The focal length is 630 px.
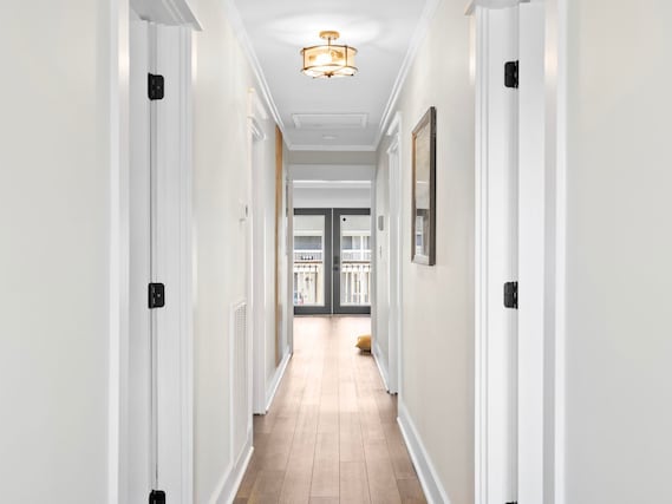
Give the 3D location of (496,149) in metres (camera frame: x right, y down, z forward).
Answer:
(0.56, -0.36, 2.22)

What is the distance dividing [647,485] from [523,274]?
1.14m

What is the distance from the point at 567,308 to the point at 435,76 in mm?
2066

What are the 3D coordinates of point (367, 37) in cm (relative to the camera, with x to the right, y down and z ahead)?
(19, -129, 377)

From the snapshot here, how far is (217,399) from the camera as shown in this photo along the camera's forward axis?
298cm

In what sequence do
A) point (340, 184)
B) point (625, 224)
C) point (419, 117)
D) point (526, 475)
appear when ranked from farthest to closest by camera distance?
point (340, 184), point (419, 117), point (526, 475), point (625, 224)

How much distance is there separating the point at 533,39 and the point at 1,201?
5.86 ft

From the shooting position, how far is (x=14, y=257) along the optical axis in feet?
3.42

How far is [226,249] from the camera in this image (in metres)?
3.18

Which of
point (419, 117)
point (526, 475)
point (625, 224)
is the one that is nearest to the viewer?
point (625, 224)

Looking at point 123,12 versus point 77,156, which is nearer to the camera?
point 77,156

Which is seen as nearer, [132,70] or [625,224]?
[625,224]

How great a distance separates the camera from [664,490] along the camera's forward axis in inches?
40.5

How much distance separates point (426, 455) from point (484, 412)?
1.33 meters

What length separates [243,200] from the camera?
3748mm

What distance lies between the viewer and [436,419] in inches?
126

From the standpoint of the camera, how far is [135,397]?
239cm

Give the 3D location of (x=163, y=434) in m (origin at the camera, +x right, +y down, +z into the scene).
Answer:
(-0.66, 0.70, 2.42)

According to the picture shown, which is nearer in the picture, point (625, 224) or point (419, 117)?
point (625, 224)

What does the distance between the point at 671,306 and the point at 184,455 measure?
1.94 meters

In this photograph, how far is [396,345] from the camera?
5.45m

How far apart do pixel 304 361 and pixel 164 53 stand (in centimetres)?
540

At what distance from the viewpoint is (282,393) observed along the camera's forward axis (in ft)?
18.7
